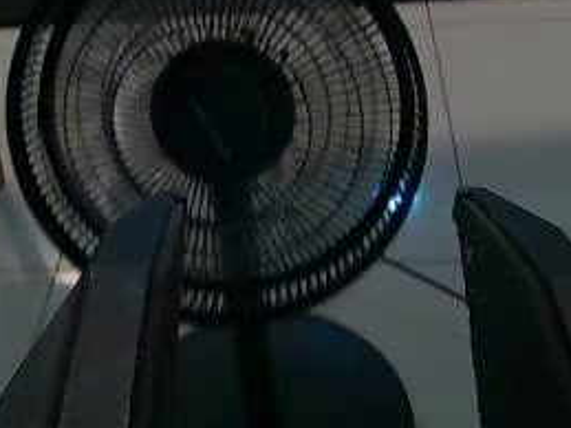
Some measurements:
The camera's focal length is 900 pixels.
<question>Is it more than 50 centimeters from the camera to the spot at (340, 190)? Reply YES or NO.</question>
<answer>YES</answer>
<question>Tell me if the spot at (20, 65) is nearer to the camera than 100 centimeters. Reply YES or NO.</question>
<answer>YES</answer>
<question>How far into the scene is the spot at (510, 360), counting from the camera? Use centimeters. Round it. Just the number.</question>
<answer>9</answer>
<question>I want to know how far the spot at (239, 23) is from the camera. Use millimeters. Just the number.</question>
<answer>632</answer>
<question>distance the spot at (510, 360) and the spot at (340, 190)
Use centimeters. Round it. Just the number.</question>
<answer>57</answer>
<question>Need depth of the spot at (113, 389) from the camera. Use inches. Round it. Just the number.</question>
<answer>3</answer>
